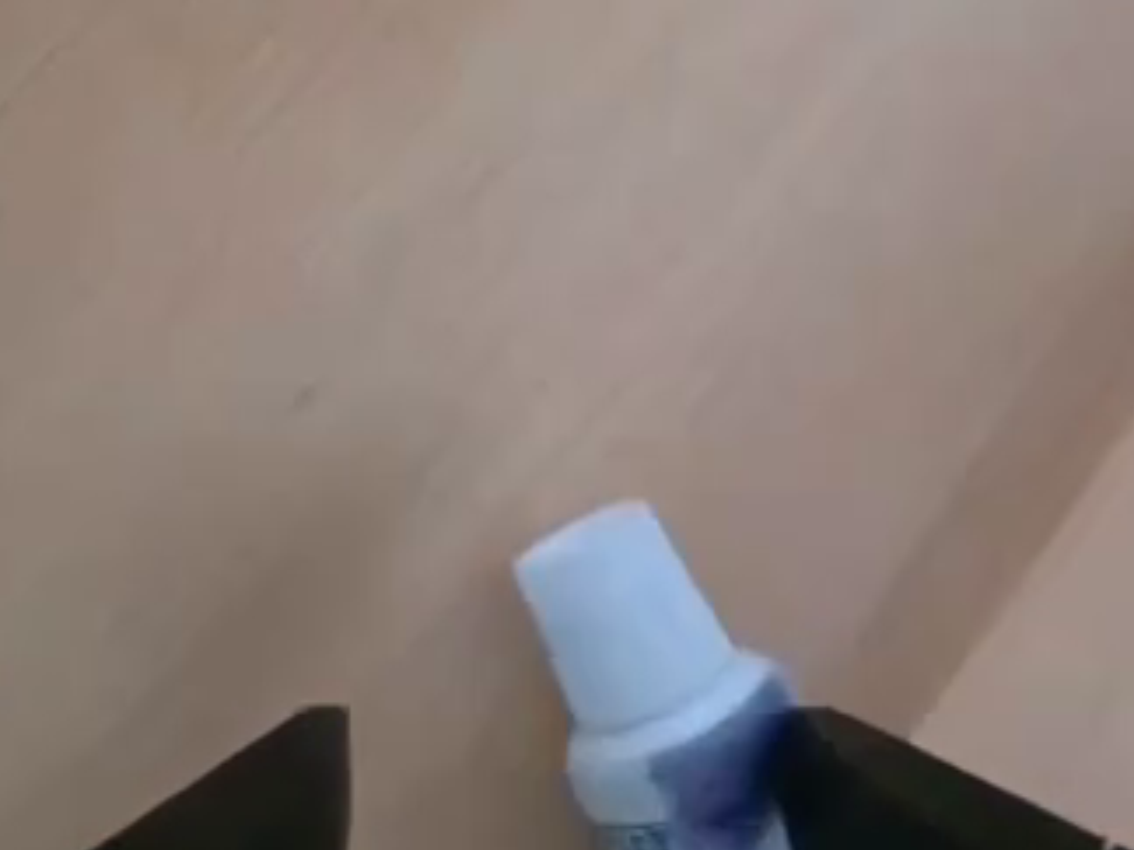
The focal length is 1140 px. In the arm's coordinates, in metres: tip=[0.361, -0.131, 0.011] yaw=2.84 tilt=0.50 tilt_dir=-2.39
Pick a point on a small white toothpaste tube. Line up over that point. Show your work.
Small white toothpaste tube: at (691, 820)
Where the gripper would land: (576, 767)
Error right in the image ≈ 0.010 m
Error up in the image ≈ -0.004 m
Image right, in the arm's axes = (cos(yaw), sin(yaw)) = (cos(2.84), sin(2.84)) = (-0.955, 0.297)
Image up, in the arm's axes = (-sin(yaw), cos(yaw)) = (-0.297, -0.955)
Move = error right × image right + error up × image up = 0.010 × (-0.955, 0.297) + (-0.004) × (-0.297, -0.955) = (-0.008, 0.007) m
Goal = tip + move = (0.361, -0.131) + (-0.008, 0.007) = (0.353, -0.124) m
Length of the move = √((-0.008)² + 0.007²) = 0.011 m
Lined up to begin with (within 0.02 m)? 0.011 < 0.02, so yes
